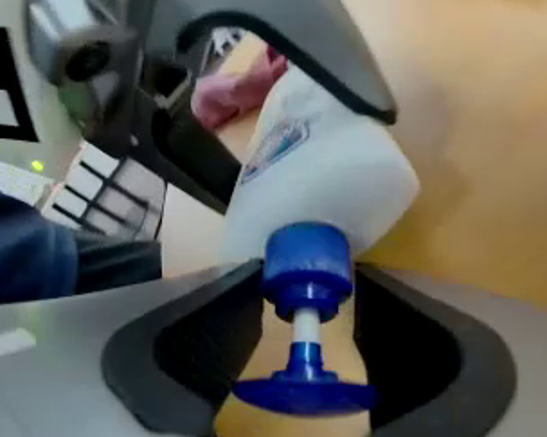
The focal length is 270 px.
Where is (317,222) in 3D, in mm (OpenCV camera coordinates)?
(15, 2, 95)

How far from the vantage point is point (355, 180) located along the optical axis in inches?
3.23

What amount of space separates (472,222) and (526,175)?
33 mm

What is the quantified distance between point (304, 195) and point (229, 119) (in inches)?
10.99

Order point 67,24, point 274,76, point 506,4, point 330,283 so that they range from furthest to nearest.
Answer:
point 274,76 → point 506,4 → point 330,283 → point 67,24

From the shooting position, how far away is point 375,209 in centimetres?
8.6

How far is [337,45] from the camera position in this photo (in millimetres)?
65

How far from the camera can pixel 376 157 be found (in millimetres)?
77

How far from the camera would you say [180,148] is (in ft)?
0.360

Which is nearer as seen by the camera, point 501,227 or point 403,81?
point 501,227

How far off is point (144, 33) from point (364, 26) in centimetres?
25.6

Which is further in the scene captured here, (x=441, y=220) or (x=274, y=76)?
(x=274, y=76)

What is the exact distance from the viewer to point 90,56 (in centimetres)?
6.3

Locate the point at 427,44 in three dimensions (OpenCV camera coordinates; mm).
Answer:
(118, -127, 157)

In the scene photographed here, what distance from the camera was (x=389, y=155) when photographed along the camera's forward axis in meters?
0.076

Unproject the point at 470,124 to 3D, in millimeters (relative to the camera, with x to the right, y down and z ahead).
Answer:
(106, -45, 118)

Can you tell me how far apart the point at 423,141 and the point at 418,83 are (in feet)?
0.167

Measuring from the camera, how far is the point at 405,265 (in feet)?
0.401

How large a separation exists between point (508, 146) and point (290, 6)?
121 mm

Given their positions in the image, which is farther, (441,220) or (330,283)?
(441,220)

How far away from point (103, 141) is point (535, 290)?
17.9 cm

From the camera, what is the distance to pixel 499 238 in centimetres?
9.5

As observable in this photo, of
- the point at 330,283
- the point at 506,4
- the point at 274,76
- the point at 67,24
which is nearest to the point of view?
the point at 67,24
